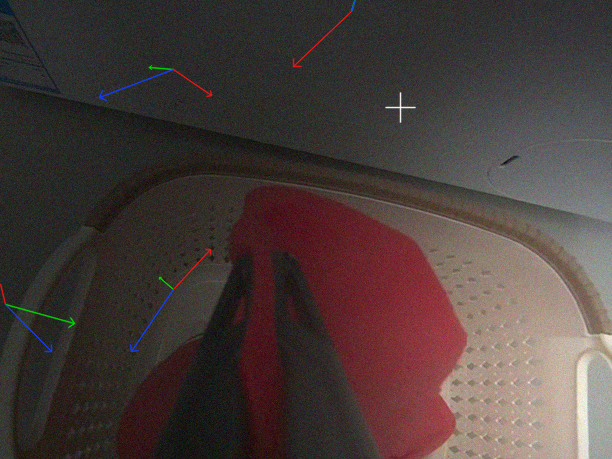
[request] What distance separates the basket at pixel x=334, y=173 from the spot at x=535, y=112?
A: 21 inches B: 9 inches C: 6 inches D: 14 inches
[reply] C: 6 inches
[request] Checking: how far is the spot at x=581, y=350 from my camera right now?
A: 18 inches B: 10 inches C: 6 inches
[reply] B: 10 inches
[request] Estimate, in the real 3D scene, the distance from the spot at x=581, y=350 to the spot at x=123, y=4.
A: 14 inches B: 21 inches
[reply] A: 14 inches
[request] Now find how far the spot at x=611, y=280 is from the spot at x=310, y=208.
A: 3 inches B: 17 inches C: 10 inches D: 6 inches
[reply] B: 17 inches
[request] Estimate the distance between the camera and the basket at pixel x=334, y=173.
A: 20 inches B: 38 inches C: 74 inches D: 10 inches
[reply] D: 10 inches
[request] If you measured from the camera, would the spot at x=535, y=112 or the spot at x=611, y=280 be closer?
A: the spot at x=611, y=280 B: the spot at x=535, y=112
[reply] B: the spot at x=535, y=112
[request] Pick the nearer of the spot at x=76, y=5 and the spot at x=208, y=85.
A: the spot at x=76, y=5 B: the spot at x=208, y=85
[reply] A: the spot at x=76, y=5
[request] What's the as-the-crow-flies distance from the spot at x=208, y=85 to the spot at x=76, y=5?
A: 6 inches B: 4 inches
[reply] B: 4 inches
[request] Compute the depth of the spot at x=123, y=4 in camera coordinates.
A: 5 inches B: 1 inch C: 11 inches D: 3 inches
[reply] C: 11 inches
